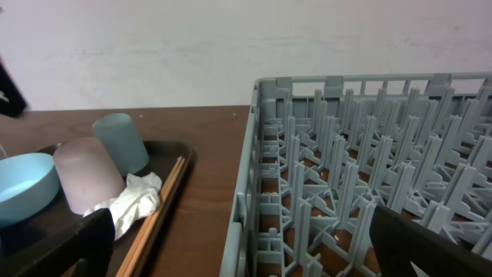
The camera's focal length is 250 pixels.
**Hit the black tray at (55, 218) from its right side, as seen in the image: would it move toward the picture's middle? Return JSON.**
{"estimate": "no"}

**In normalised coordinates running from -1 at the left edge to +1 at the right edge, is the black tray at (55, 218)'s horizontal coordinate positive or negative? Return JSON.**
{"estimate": "negative"}

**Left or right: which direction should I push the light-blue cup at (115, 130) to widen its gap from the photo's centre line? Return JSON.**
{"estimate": "left"}

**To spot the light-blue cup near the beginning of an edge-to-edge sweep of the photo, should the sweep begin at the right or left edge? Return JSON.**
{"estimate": "left"}

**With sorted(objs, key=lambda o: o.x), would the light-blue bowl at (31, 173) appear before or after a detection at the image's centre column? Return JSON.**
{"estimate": "before"}

